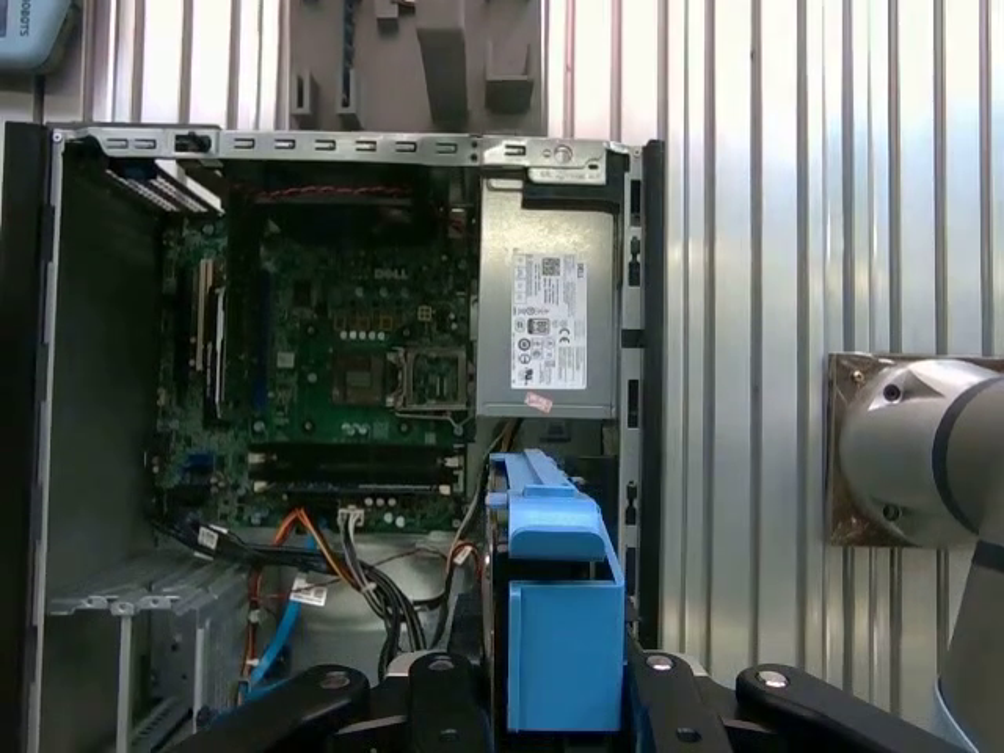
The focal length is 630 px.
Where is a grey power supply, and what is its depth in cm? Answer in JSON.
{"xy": [551, 312], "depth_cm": 35.3}
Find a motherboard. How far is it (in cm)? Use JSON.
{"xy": [344, 360], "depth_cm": 48.9}
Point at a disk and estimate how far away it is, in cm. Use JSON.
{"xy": [557, 626], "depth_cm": 11.0}
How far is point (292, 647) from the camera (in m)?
0.49
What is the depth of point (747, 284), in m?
0.52
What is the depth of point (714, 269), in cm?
52.0
